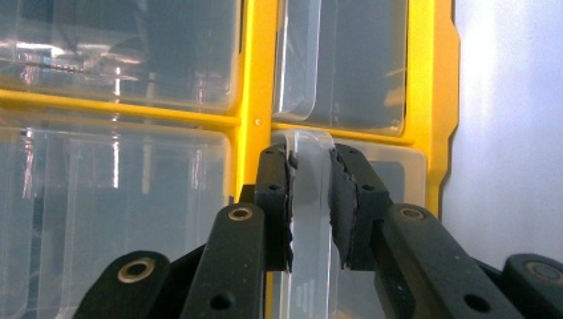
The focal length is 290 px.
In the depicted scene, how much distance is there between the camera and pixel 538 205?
0.407 feet

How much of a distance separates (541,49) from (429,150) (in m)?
0.062

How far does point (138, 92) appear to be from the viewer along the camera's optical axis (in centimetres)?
9.9

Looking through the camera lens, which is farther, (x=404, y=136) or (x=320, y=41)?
(x=404, y=136)

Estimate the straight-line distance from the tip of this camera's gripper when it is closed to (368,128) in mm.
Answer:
45

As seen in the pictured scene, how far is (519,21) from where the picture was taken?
0.133 m

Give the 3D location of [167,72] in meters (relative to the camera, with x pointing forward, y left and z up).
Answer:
(0.103, 0.041, 0.031)

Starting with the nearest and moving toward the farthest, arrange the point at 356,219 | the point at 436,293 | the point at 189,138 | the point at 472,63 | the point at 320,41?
the point at 436,293
the point at 356,219
the point at 189,138
the point at 320,41
the point at 472,63

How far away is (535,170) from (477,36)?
0.074 metres

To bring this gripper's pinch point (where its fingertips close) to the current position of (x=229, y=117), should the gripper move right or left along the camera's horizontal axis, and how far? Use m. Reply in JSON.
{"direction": "left", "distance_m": 0.030}

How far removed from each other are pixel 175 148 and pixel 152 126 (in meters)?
0.017

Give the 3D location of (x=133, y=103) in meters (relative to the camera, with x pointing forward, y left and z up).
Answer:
(0.098, 0.050, 0.019)

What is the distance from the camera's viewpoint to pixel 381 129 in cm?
14.6

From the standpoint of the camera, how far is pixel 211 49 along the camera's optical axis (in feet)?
0.357

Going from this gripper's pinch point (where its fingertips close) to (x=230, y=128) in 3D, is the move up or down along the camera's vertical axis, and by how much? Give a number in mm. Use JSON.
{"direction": "up", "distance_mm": 20}

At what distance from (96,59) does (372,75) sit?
4.66 inches

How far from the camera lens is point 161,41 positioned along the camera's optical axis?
10.2 centimetres

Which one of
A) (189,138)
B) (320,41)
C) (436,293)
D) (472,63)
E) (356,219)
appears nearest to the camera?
(436,293)

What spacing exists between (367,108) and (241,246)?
10.6 cm

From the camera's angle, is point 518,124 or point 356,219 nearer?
point 356,219

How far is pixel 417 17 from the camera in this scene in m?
0.153

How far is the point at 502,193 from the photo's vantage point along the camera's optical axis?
0.136 m

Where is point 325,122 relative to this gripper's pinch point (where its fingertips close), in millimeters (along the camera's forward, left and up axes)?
(11, -9, 23)

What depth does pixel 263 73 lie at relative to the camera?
0.112 meters

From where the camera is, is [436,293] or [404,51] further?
[404,51]

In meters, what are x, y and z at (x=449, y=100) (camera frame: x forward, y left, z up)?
(0.151, -0.089, 0.031)

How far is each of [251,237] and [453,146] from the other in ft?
0.465
